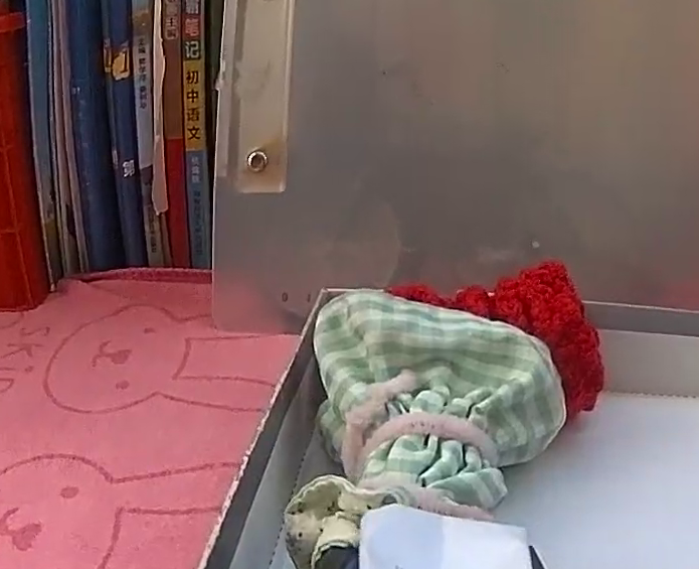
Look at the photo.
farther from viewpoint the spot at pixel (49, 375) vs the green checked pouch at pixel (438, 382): spot at pixel (49, 375)
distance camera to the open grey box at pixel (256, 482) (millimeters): 177
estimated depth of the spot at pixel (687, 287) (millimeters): 300
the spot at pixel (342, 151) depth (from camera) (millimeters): 305
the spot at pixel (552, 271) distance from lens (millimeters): 229
